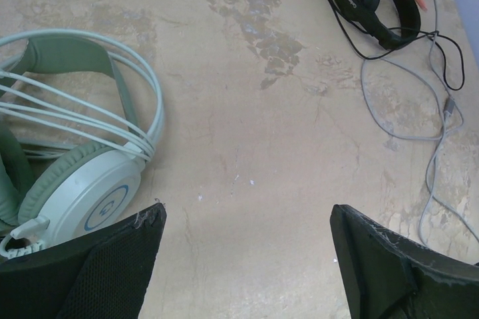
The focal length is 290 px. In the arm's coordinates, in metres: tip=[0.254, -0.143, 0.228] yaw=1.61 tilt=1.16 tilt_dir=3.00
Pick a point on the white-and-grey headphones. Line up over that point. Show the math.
White-and-grey headphones: at (58, 206)
Where the gripper would land: (192, 231)
Offset right in the image ≈ -0.115 m
Offset up in the image ≈ 0.011 m
Image right, in the arm's axes = (cos(yaw), sin(yaw)) = (cos(1.61), sin(1.61)) = (-0.039, 0.999)
Image up, in the arm's axes = (-sin(yaw), cos(yaw)) = (-0.999, -0.039)
Move = offset right × image right + offset up × image up = -0.115 × (-0.039, 0.999) + 0.011 × (-0.999, -0.039) = (-0.007, -0.115) m
Target = tip + move = (0.254, -0.143) + (-0.007, -0.115) = (0.247, -0.258) m
Distance to move = √((-0.007)² + (-0.115)²) = 0.115 m
Lined up before moving (within 0.02 m)? 0.115 ≥ 0.02, so no
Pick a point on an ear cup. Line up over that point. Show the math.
Ear cup: at (85, 152)
Where the gripper would land: (192, 231)
Offset right in the image ≈ -0.105 m
Offset up in the image ≈ 0.056 m
Image right, in the arm's axes = (cos(yaw), sin(yaw)) = (cos(1.61), sin(1.61)) = (-0.039, 0.999)
Image up, in the arm's axes = (-sin(yaw), cos(yaw)) = (-0.999, -0.039)
Move = offset right × image right + offset up × image up = -0.105 × (-0.039, 0.999) + 0.056 × (-0.999, -0.039) = (-0.052, -0.107) m
Target = tip + move = (0.254, -0.143) + (-0.052, -0.107) = (0.202, -0.250) m
Distance to move = √((-0.052)² + (-0.107)²) = 0.119 m
Lined up before moving (within 0.02 m)? 0.119 ≥ 0.02, so no
